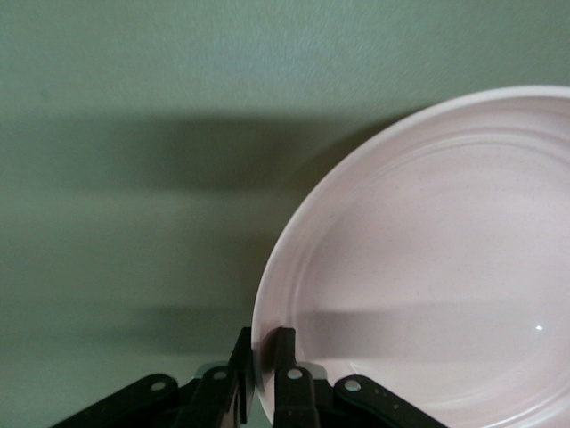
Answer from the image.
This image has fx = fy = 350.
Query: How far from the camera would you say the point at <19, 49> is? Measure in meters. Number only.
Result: 0.122
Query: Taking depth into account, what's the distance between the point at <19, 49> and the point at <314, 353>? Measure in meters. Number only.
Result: 0.171
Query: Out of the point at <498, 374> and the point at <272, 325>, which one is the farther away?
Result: point at <498, 374>
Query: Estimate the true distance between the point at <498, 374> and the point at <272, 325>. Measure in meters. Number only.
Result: 0.120
